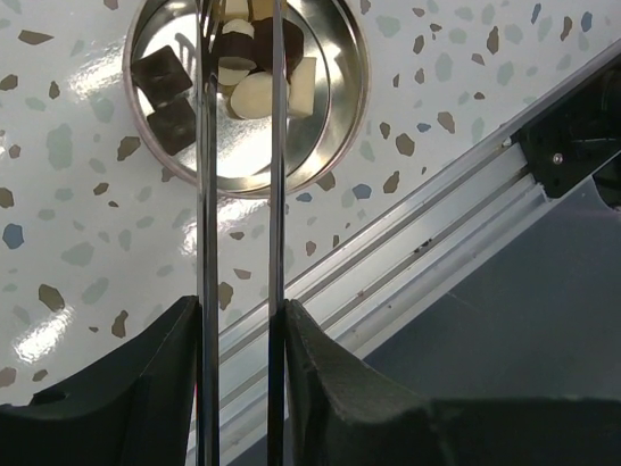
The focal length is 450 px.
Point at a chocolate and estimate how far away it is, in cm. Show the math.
Pixel: (159, 75)
Edges: (147, 56), (173, 98)
Span in pixels = sqrt((173 - 147)^2 + (98 - 56)^2) = 49 px
True span: about 2.7 cm
Distance from the camera = focal length * true span / span in pixels = 450 * 2.7 / 49 = 24.8 cm
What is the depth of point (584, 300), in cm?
41.0
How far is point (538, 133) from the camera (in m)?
0.36
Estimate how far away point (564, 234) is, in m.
0.39
